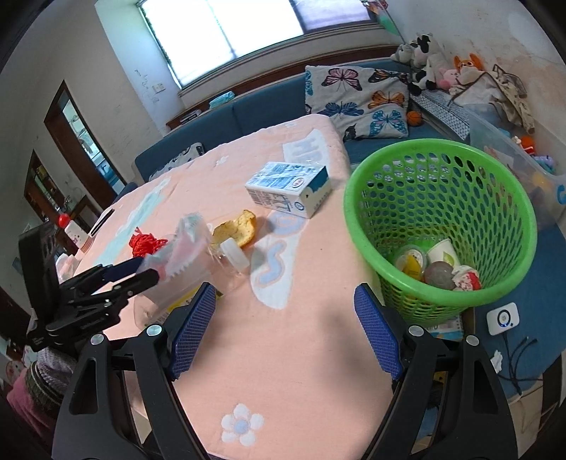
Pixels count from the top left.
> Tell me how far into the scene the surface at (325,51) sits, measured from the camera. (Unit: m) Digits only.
1.386
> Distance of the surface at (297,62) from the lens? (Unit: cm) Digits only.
131.0
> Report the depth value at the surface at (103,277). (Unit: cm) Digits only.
18.7
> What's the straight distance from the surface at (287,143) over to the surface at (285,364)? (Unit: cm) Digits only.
43.7
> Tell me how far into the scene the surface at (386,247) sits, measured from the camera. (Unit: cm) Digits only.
40.3
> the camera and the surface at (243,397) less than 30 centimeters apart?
Yep
